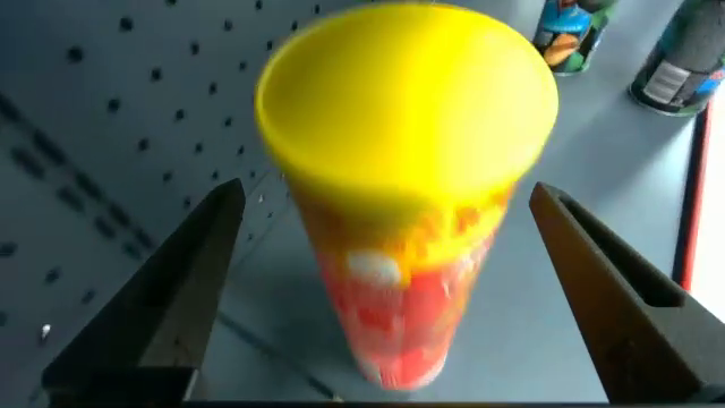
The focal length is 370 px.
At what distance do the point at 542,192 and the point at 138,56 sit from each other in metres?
0.19

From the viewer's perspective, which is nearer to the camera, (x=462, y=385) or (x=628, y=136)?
(x=462, y=385)

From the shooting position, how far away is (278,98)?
0.09m

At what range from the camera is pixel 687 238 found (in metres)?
0.28

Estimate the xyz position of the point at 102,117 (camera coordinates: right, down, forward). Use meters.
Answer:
(-0.122, -0.044, 0.175)

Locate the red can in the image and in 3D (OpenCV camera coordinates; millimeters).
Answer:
(403, 113), at (9, -21, 80)

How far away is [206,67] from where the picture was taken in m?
0.21

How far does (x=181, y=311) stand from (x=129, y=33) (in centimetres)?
15.3

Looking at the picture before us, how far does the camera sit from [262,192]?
11.68 inches

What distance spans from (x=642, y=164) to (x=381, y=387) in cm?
29.7

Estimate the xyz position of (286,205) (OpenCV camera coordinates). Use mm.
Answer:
(-66, -4, 330)

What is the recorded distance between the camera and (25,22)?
0.457ft

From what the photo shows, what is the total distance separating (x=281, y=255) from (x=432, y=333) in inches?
7.10

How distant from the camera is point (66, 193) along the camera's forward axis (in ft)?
0.57

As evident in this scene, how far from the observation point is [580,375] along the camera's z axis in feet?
0.77

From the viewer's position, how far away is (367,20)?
3.78 inches

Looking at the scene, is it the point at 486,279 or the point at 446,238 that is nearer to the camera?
the point at 446,238
